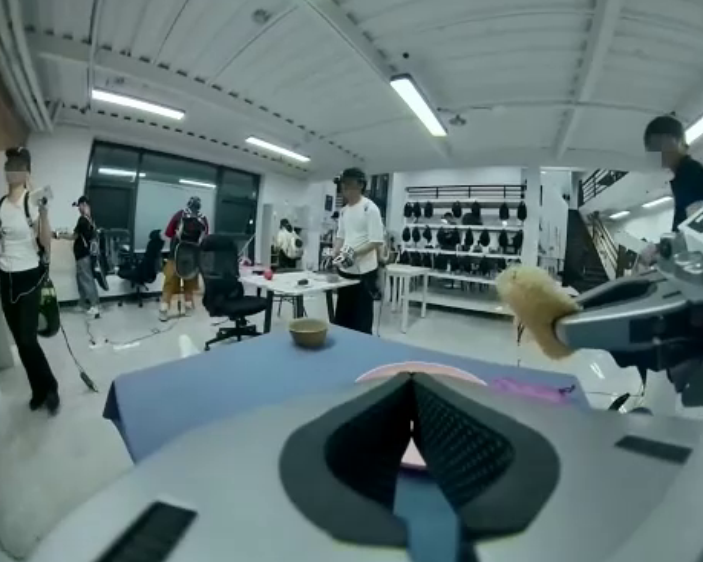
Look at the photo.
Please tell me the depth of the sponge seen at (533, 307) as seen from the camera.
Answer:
150 mm
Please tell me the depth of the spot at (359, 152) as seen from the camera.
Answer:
4074 mm
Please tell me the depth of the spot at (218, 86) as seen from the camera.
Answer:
2134 mm
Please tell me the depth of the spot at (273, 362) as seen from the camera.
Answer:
532 mm
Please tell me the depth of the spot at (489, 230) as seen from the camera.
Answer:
2831 mm
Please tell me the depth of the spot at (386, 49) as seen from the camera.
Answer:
1473 mm
